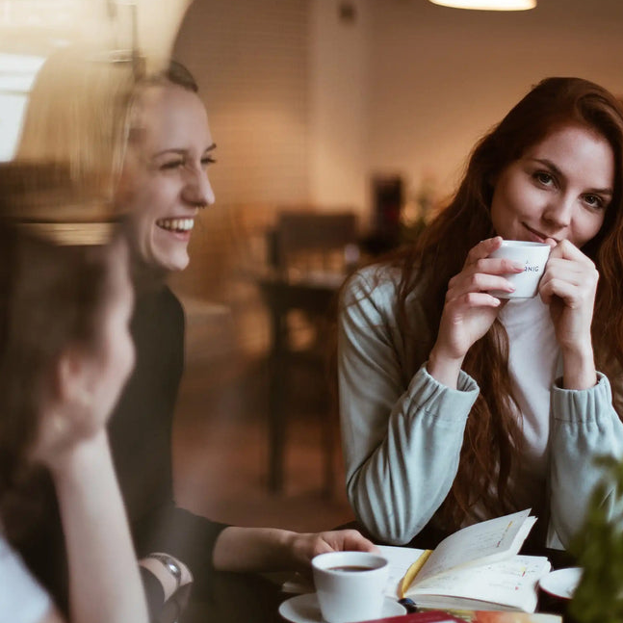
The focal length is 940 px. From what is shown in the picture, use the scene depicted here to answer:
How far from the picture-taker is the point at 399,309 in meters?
1.36

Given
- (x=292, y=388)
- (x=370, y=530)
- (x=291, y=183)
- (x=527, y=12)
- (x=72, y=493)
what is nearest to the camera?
(x=72, y=493)

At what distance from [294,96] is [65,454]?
1.67 meters

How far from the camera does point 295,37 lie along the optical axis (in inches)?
88.4

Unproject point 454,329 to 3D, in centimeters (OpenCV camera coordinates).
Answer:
(18, 2, 121)

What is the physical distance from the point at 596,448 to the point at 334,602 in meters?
0.52

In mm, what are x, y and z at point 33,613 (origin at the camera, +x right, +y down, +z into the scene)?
(-233, 254, 788)

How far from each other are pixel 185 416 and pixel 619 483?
2.09 ft

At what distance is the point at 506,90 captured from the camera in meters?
5.43

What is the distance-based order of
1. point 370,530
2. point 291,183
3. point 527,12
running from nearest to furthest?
point 370,530 < point 291,183 < point 527,12

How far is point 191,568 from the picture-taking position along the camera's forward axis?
1027 mm

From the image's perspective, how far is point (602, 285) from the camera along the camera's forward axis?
4.54 ft

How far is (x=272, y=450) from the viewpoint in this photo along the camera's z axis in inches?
134

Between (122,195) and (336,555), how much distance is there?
39cm

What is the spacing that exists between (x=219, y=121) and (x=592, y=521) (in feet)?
2.25

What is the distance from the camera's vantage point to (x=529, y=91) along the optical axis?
1382 millimetres

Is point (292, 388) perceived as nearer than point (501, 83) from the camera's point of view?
Yes

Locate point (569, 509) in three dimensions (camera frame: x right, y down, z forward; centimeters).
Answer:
(34, 26, 124)

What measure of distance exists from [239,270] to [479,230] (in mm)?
364

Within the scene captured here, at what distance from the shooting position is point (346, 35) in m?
4.75

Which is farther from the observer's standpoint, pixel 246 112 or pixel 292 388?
pixel 292 388

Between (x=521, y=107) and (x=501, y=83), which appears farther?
(x=501, y=83)

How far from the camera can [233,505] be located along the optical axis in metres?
1.38
